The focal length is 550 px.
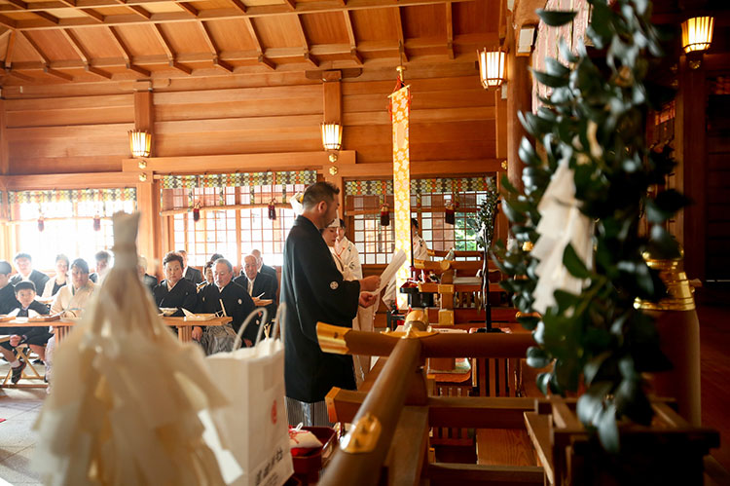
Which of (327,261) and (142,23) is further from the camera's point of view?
(142,23)

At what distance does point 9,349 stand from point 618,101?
295 inches

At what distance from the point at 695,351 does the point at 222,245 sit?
9631 mm

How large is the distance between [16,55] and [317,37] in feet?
17.8

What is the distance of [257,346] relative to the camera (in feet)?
3.30

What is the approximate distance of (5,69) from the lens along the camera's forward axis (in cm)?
950

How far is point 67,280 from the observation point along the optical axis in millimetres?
7461

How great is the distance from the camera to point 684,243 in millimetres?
5676

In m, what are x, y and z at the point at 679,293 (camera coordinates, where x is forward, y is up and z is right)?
(1.06, -0.10, 0.61)

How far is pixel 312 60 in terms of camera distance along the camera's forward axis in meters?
9.17

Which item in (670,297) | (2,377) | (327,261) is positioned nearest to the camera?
(670,297)

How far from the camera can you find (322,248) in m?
2.96

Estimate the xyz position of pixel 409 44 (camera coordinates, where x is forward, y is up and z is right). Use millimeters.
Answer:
(8789, 3184, 710)

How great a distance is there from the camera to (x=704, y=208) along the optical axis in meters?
5.84

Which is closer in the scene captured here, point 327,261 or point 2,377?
point 327,261

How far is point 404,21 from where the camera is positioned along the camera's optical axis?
8641 millimetres

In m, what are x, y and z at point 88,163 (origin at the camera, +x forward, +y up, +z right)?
(10.26, 1.49, -5.18)

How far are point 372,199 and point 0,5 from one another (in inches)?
244

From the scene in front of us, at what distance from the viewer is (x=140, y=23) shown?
814 cm

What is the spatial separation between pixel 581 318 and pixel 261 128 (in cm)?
960

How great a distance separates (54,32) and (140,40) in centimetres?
152

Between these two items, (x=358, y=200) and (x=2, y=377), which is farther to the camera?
(x=358, y=200)

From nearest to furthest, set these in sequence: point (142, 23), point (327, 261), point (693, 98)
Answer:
point (327, 261)
point (693, 98)
point (142, 23)
